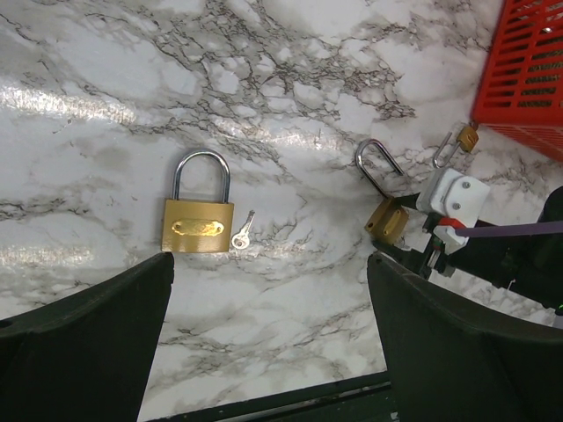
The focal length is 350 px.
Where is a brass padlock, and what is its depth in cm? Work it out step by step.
Pixel: (198, 226)
Edges: (195, 251), (203, 148)
Apparent size = √((203 − 195)² + (251 − 148)²) = 103 px
Actual size ≈ 9.9 cm
Depth = focal length × actual size / apparent size = 350 × 9.9 / 103 = 33.6 cm
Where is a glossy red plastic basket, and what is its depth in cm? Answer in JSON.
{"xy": [519, 103], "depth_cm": 42.9}
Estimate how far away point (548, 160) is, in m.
0.617
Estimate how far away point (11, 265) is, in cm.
28.0
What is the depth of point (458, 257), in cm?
34.3
